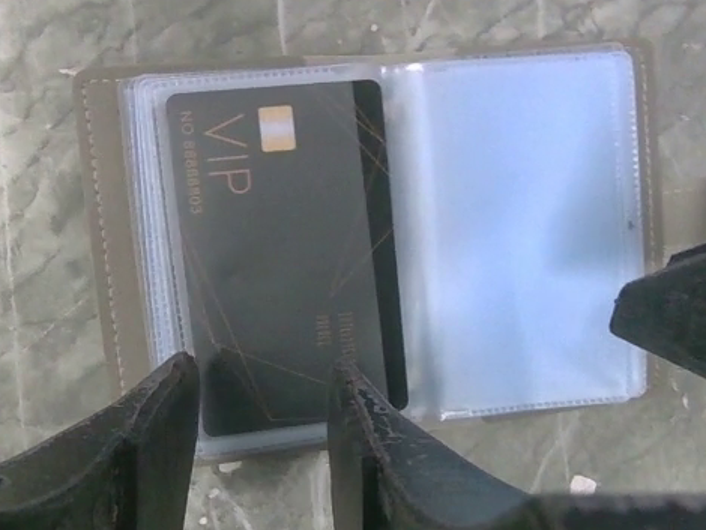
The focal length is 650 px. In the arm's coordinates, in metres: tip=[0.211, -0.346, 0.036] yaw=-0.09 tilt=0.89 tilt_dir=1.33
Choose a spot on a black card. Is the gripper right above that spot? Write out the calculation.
Black card: pixel (284, 260)
Going straight down, the gripper lands at: (253, 362)
Error right in the picture ≈ 0.008 m
Error up in the picture ≈ 0.026 m
Picture right, in the arm's axes = (cos(yaw), sin(yaw)) = (cos(-0.09), sin(-0.09)) = (0.996, -0.090)
Picture up, in the arm's axes = (-sin(yaw), cos(yaw)) = (0.090, 0.996)
Move = error right · picture right + error up · picture up = 0.008 · (0.996, -0.090) + 0.026 · (0.090, 0.996) = (0.010, 0.025) m
Target = tip + move = (0.211, -0.346) + (0.010, 0.025) = (0.221, -0.321) m
Length of the move = √(0.010² + 0.025²) = 0.027 m
Lined up (within 0.02 m)? 0.027 ≥ 0.02, so no
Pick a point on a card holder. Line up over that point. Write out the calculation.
Card holder: pixel (523, 230)
Going straight down, the gripper lands at: (253, 362)
Error right in the picture ≈ 0.074 m
Error up in the picture ≈ 0.036 m
Picture right, in the arm's axes = (cos(yaw), sin(yaw)) = (cos(-0.09), sin(-0.09)) = (0.996, -0.090)
Picture up, in the arm's axes = (-sin(yaw), cos(yaw)) = (0.090, 0.996)
Move = error right · picture right + error up · picture up = 0.074 · (0.996, -0.090) + 0.036 · (0.090, 0.996) = (0.077, 0.029) m
Target = tip + move = (0.211, -0.346) + (0.077, 0.029) = (0.288, -0.317) m
Length of the move = √(0.077² + 0.029²) = 0.082 m
Lined up before moving (within 0.02 m)? 0.082 ≥ 0.02, so no
